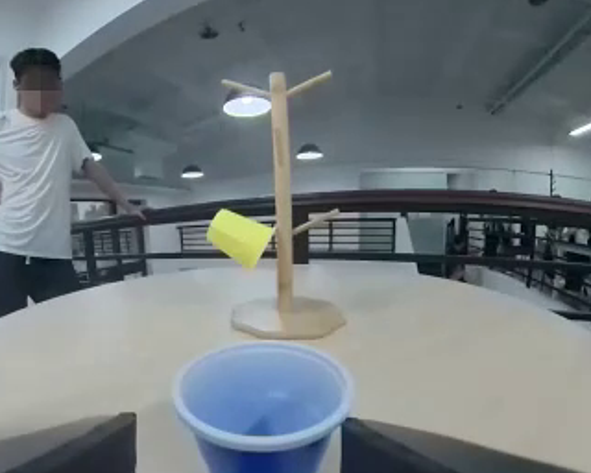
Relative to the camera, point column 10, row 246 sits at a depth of 690 mm.
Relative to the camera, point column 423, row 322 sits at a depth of 369 mm.
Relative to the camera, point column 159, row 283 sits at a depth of 620 mm.
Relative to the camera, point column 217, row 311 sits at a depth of 413 mm.
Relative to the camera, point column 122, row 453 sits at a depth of 60 mm.
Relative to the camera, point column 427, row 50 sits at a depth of 3714 mm.
